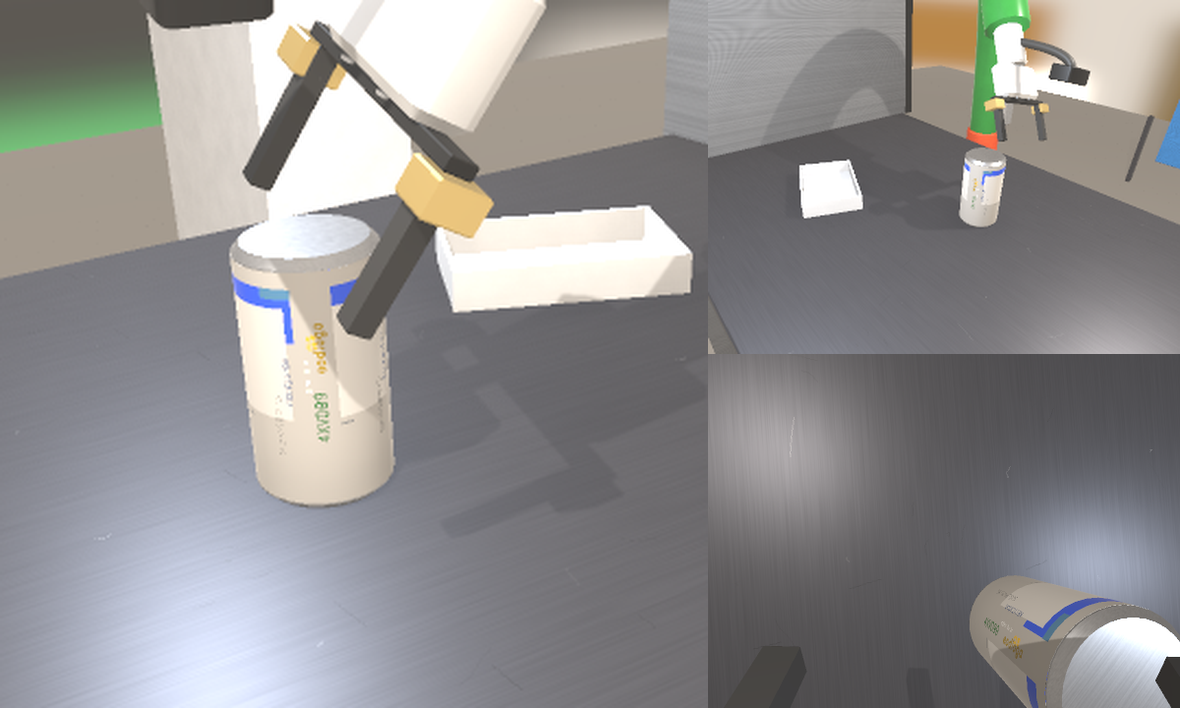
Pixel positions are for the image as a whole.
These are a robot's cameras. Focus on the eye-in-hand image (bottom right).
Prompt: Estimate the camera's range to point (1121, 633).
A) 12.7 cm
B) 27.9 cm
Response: A) 12.7 cm

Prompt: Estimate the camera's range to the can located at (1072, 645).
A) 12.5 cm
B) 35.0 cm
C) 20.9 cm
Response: A) 12.5 cm

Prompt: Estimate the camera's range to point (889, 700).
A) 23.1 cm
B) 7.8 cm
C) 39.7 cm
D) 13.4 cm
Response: A) 23.1 cm

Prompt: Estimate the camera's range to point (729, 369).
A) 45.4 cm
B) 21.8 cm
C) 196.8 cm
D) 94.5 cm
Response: B) 21.8 cm

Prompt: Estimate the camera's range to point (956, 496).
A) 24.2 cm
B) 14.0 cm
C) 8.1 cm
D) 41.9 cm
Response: A) 24.2 cm

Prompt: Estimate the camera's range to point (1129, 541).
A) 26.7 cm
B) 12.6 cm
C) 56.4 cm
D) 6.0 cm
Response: A) 26.7 cm

